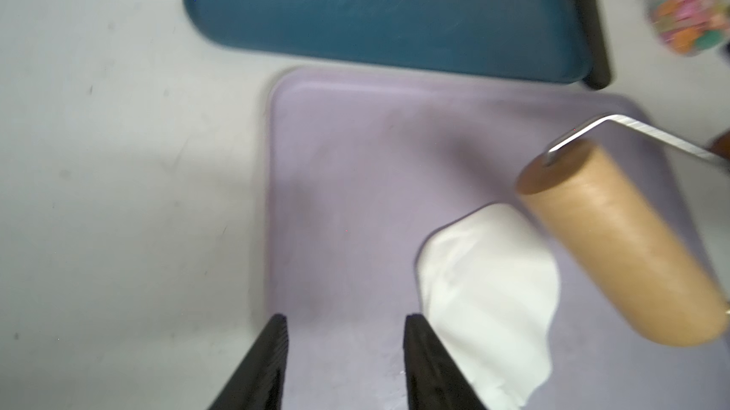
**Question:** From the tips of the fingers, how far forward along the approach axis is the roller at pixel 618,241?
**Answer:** 0.04 m.

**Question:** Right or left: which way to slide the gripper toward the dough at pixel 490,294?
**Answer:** Right.

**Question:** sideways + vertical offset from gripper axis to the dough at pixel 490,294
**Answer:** Right by 0.10 m; down by 0.08 m.

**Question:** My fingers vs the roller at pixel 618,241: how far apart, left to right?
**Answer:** Right by 0.13 m.

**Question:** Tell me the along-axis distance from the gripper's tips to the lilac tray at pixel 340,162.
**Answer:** 0.12 m.

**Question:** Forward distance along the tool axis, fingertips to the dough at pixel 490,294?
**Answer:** 0.08 m.

